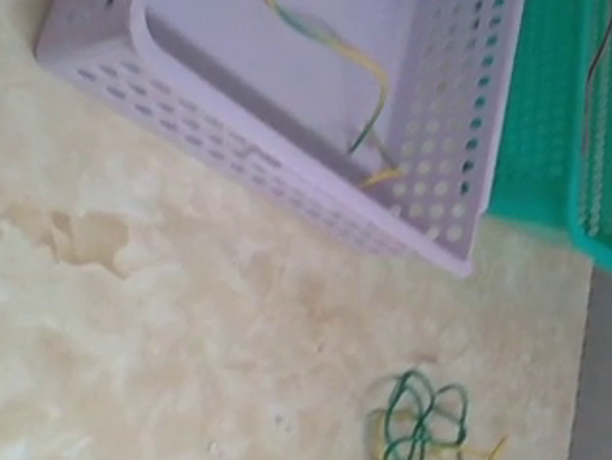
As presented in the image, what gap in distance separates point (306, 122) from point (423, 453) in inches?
10.21

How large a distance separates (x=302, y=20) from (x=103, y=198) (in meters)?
0.171

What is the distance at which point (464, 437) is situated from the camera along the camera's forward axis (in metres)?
0.539

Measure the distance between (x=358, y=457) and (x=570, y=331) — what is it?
36.0 cm

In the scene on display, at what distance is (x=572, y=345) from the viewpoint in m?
0.758

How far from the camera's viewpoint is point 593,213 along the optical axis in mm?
722

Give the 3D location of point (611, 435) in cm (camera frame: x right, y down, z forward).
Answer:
(33.7, 22.6, 80.2)

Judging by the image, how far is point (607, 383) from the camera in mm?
825

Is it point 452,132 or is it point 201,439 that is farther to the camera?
point 452,132

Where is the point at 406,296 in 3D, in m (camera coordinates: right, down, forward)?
(0.071, 0.047, 0.531)

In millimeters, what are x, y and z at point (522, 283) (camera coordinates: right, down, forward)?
(195, 48, 671)

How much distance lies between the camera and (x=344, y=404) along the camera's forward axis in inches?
18.77

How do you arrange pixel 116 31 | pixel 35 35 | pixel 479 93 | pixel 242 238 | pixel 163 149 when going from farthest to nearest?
1. pixel 479 93
2. pixel 242 238
3. pixel 163 149
4. pixel 35 35
5. pixel 116 31

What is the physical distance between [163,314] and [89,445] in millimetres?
70

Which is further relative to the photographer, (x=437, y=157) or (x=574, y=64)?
(x=574, y=64)

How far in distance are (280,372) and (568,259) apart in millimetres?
425

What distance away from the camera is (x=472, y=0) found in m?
0.509

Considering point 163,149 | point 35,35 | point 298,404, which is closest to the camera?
point 35,35

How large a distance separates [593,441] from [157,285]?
0.626m

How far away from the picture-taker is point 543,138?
528 mm

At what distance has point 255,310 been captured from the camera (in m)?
0.420

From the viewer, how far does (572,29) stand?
520 mm

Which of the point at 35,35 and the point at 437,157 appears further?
the point at 437,157
